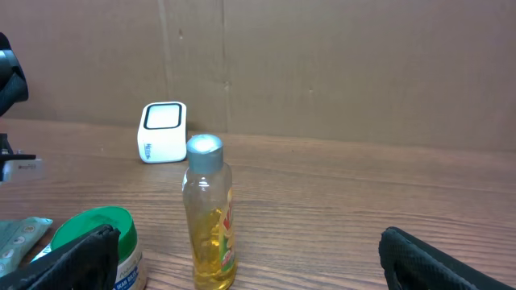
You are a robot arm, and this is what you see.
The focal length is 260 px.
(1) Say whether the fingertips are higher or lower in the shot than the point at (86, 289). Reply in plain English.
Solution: The fingertips are higher in the shot.
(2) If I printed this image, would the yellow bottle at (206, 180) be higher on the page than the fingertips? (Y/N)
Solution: Y.
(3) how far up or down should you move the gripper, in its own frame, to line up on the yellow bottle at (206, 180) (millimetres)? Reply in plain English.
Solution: The gripper's vertical error to the yellow bottle at (206, 180), expressed in its own frame, is 51 mm down.
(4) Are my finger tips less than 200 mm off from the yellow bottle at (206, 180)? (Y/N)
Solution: Y
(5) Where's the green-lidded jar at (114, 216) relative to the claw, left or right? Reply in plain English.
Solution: Left, that's it.
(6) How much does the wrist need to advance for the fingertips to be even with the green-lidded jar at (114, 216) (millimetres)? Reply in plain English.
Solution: 128 mm in the pointing direction.
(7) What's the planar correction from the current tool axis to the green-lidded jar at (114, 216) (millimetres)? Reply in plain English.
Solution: Move 139 mm to the left and 98 mm down.
